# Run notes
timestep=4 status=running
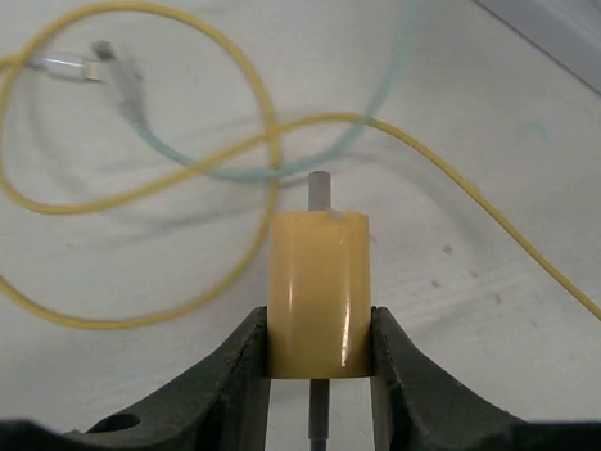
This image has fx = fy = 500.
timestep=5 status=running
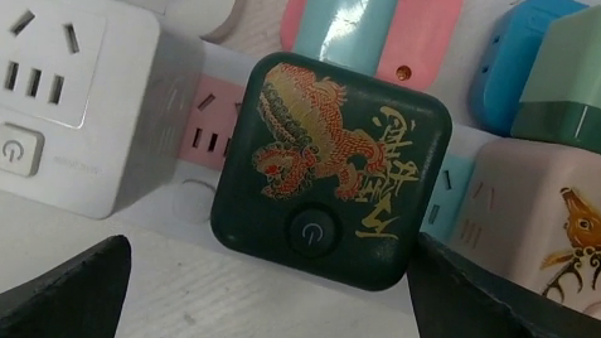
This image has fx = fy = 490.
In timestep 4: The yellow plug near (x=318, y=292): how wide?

about 2.5 cm

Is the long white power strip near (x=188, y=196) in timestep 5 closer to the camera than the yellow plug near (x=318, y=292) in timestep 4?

no

